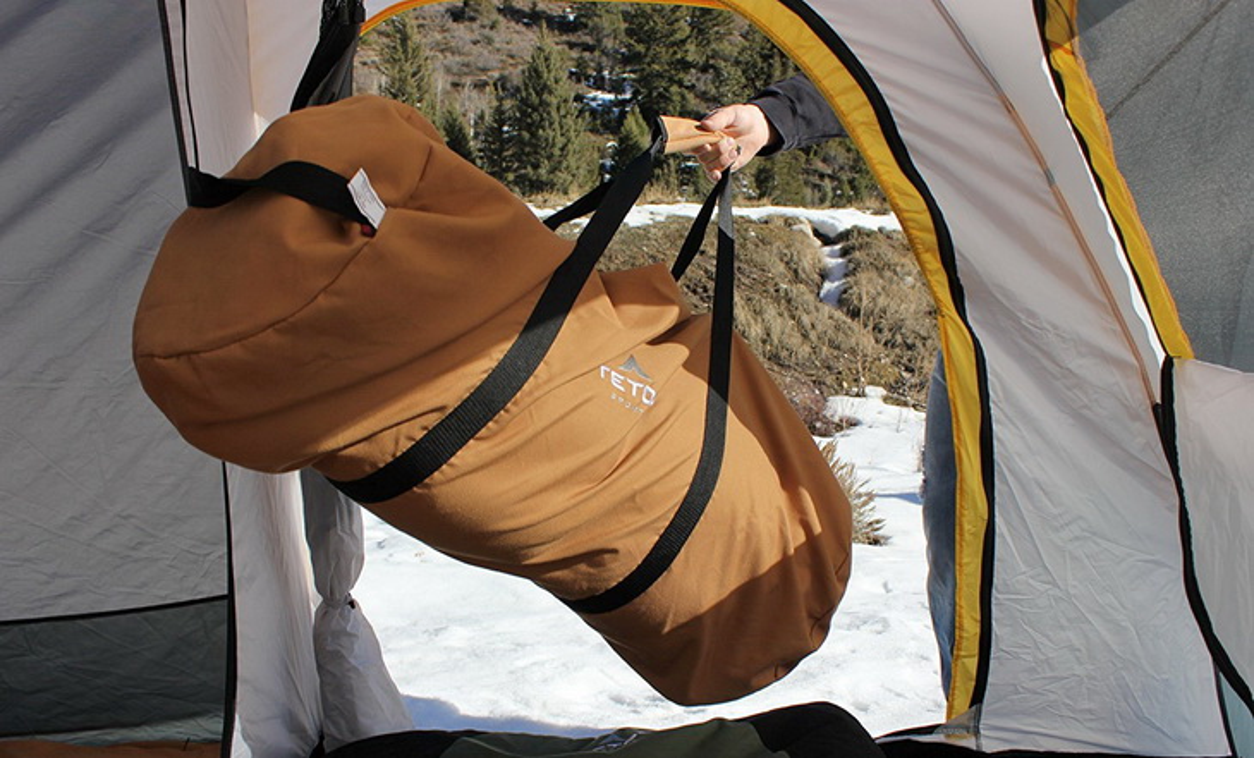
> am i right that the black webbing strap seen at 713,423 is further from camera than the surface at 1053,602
no
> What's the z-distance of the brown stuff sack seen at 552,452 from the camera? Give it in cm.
Maybe 164.3 centimetres.
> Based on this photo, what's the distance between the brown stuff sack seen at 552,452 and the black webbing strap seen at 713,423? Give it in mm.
217 millimetres
